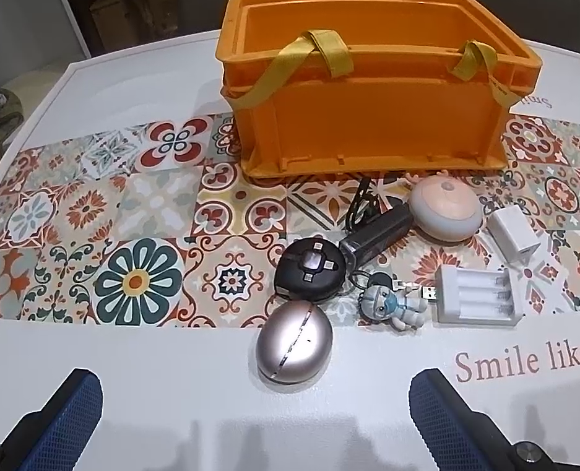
[INFO] the spot at (188,328) ↔ the spot at (578,254) distance (cm): 39
[INFO] the spot at (25,301) camera depth (cm): 32
[INFO] camera range gap the spot at (54,255) over the spot at (177,320) (cm): 5
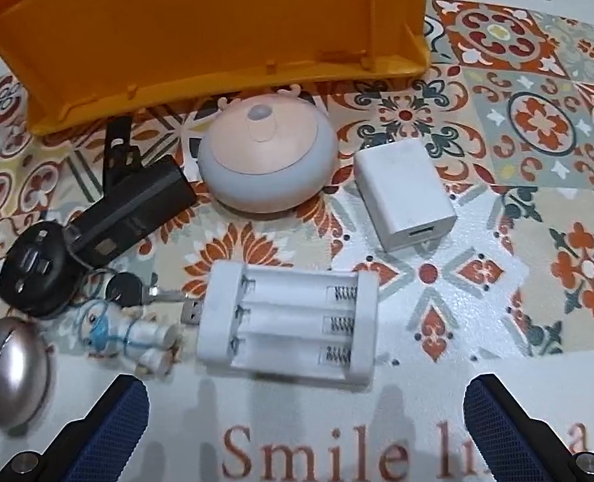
[INFO] the spot at (346,384) ↔ the spot at (463,87) distance (cm): 20
[INFO] the spot at (203,118) camera depth (cm): 24
[INFO] camera range gap the spot at (463,87) over the spot at (302,340) (cm): 7
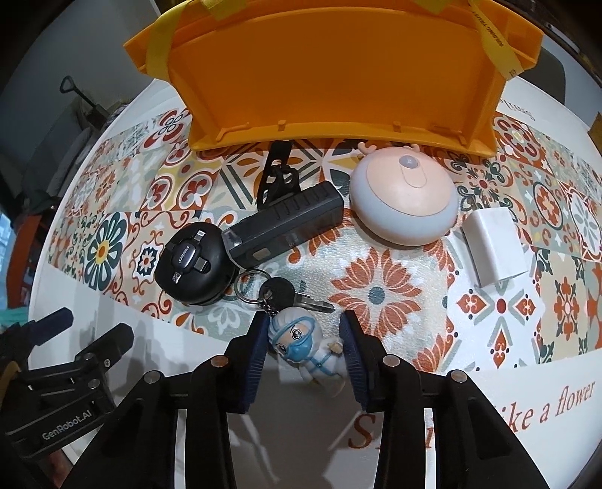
[INFO] the spot at (364,111) ↔ the spot at (189,343) distance (cm): 21
[INFO] the spot at (364,111) camera depth (cm): 15
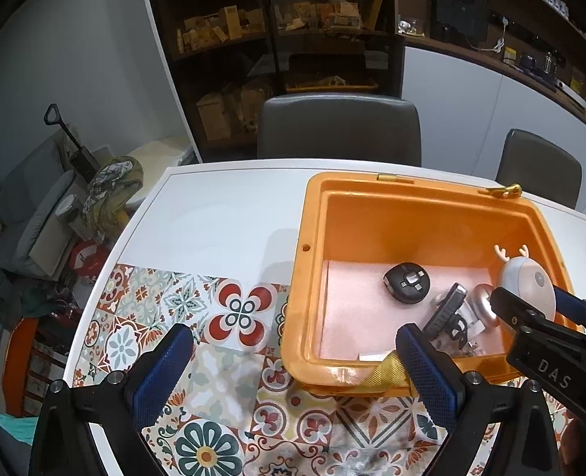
[INFO] the spot at (352,81) ↔ the spot at (126,281) distance (cm): 101
[INFO] the spot at (126,281) camera depth (cm): 37
